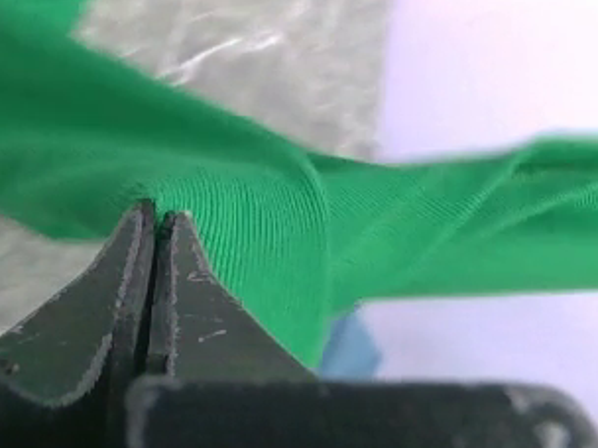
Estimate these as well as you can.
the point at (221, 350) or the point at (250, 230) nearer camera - the point at (221, 350)
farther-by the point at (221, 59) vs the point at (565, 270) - 0.38 meters
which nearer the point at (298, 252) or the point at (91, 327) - the point at (91, 327)
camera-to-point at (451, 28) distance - 0.94 meters
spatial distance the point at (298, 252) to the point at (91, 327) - 0.08 meters
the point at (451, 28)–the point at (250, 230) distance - 0.84 meters
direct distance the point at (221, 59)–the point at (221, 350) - 0.57 meters
